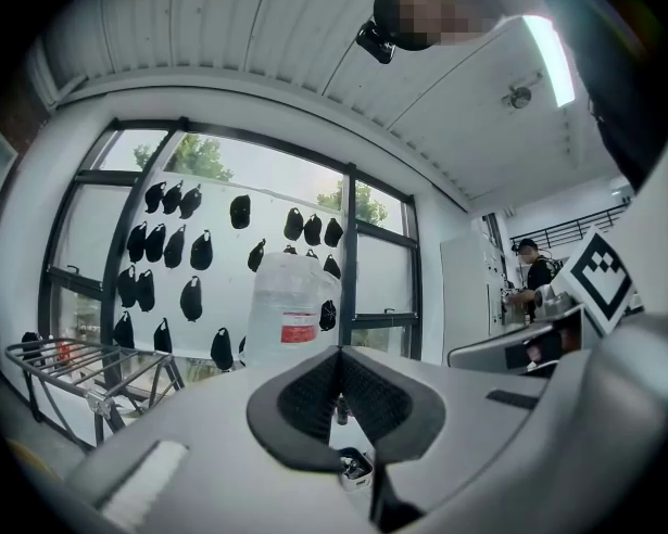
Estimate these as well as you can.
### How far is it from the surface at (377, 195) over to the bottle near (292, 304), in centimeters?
Around 152.0 cm.

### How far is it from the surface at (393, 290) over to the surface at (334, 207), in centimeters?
Around 92.5 cm.

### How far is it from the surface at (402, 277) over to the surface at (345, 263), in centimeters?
Around 68.1 cm.

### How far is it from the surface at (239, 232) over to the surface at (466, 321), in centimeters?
Around 187.7 cm.

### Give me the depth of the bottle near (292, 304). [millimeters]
Around 509 mm.

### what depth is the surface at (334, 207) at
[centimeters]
Around 134.8 cm.

